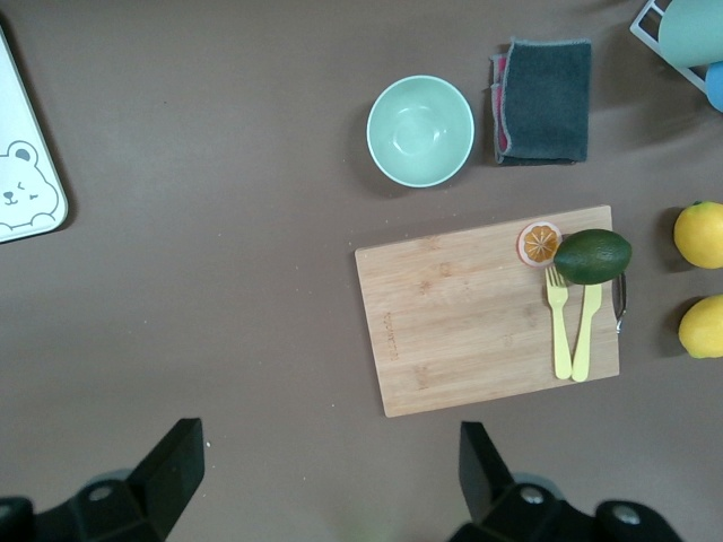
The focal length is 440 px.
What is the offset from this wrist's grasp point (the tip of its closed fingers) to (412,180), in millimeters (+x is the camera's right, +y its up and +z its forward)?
(68, 169, 352)

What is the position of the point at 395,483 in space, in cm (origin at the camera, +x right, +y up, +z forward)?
(4.7, -31.0, 64.0)

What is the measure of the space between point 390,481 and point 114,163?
573 millimetres

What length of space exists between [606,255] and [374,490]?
17.86 inches

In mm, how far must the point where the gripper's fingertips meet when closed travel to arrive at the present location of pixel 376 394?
459

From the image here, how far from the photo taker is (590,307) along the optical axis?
0.57m

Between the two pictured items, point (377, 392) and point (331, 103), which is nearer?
point (331, 103)

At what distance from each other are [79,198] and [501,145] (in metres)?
0.53

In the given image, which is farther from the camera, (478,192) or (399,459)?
(399,459)

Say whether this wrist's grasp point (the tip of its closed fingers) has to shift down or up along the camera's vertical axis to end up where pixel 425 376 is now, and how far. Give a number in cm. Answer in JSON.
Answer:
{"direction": "down", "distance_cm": 8.1}

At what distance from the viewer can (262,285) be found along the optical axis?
22.62 inches

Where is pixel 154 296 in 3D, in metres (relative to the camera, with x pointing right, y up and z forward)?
(-0.278, -0.031, 0.576)

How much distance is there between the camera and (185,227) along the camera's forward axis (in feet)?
1.83

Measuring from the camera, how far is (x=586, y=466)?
2.093ft

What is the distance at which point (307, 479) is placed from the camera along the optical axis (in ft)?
2.09

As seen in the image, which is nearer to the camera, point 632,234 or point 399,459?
point 632,234

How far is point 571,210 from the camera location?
552mm

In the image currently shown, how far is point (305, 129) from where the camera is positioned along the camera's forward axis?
0.54 metres

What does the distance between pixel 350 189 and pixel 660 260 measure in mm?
419

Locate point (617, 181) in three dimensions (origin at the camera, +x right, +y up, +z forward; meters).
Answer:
(0.322, 0.117, 0.551)

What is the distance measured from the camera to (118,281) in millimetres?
571

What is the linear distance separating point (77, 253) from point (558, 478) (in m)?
0.74

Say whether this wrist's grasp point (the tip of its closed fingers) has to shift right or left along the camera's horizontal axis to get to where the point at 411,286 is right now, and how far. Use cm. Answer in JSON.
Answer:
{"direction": "right", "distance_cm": 7.2}

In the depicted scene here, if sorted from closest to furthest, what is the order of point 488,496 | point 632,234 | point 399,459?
point 488,496 → point 632,234 → point 399,459

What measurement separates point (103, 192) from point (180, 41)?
20.9 cm

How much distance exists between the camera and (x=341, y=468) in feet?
2.08

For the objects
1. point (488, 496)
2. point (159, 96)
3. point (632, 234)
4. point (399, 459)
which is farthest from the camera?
point (399, 459)
